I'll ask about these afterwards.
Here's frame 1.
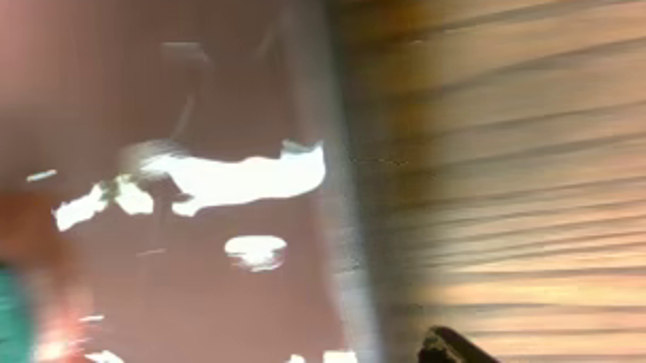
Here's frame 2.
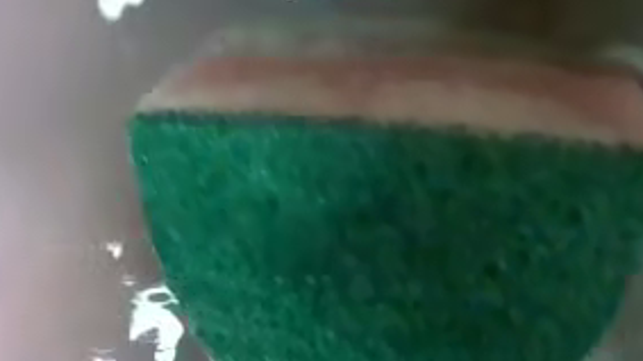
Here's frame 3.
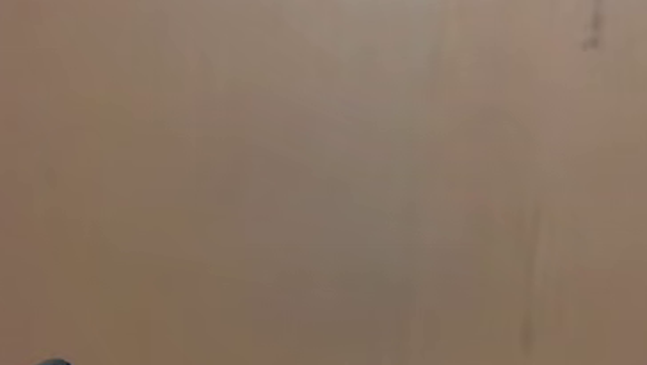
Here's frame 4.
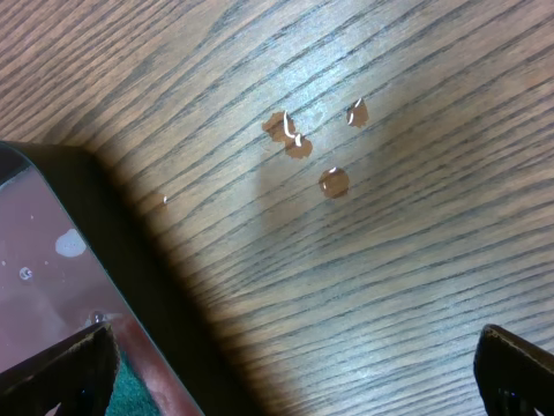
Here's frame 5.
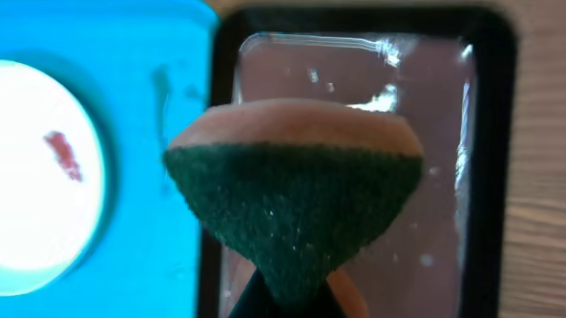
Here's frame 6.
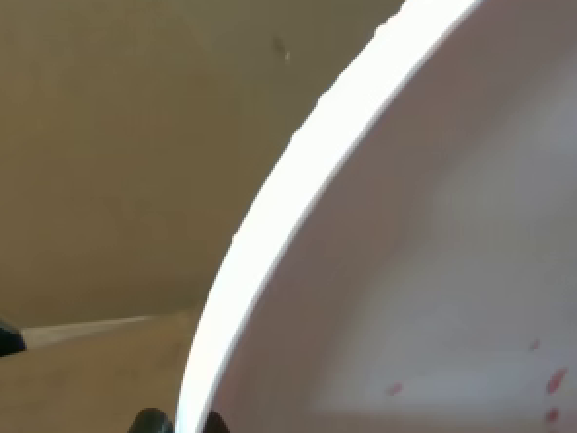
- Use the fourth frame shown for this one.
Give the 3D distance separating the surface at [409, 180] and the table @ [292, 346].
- About 10.3 cm.
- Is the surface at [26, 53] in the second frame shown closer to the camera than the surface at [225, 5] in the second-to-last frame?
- Yes.
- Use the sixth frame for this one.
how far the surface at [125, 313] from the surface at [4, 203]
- About 21.9 cm.
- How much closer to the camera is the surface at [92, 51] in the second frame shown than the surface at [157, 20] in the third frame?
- 50.4 cm.
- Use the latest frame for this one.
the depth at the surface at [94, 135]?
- About 55.8 cm.
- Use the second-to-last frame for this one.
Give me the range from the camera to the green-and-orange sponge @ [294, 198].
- About 6.2 cm.
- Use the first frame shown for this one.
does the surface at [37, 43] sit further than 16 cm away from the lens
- No.
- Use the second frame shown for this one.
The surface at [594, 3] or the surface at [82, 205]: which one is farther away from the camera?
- The surface at [82, 205].
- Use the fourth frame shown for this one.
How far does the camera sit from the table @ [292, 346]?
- About 19.5 cm.
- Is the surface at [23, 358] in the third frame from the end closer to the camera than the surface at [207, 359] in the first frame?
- No.
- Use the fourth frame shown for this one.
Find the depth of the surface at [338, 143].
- About 16.1 cm.
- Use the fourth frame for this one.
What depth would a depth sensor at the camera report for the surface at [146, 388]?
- About 21.7 cm.
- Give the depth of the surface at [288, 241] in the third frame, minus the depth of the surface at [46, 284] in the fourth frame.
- 40.4 cm.
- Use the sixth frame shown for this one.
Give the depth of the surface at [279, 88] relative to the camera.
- About 47.9 cm.
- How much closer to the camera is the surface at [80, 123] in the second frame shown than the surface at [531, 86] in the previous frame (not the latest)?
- 10.9 cm.
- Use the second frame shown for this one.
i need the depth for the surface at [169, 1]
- About 9.3 cm.
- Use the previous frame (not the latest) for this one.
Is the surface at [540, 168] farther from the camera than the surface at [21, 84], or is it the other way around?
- The surface at [21, 84].
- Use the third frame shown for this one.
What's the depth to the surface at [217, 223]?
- About 61.2 cm.
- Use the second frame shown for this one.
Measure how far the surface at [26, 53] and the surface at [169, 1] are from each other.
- About 2.2 cm.
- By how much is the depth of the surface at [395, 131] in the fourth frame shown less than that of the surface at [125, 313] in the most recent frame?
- 65.1 cm.
